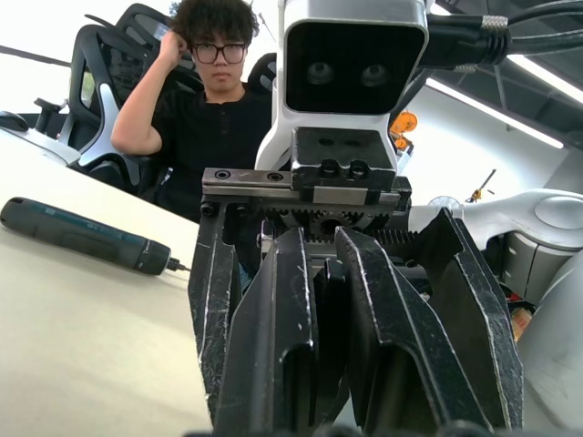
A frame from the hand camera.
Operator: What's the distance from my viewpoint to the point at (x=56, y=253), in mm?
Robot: 375
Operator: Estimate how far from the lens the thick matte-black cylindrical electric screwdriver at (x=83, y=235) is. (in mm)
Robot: 392
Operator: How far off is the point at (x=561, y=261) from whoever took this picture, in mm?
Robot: 232
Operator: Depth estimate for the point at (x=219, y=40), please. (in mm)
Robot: 978
